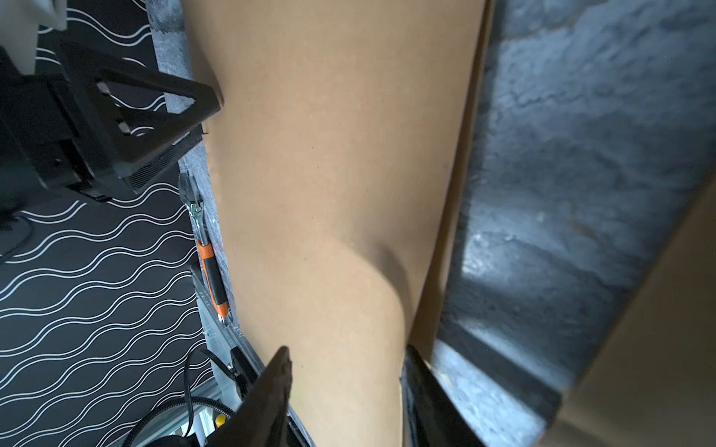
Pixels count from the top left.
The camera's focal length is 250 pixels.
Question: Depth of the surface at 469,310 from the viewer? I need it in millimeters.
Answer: 90

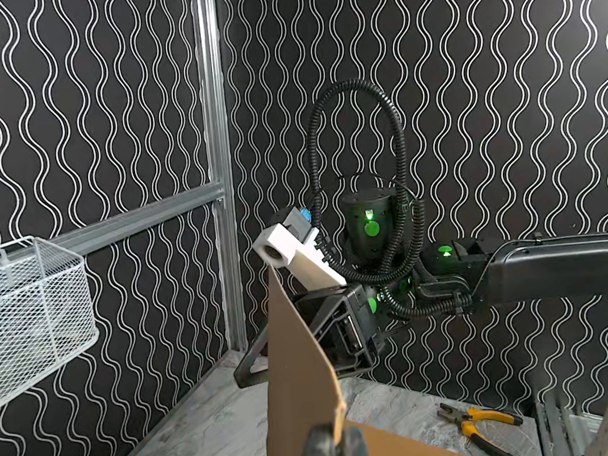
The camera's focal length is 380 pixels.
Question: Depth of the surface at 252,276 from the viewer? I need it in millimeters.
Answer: 1005

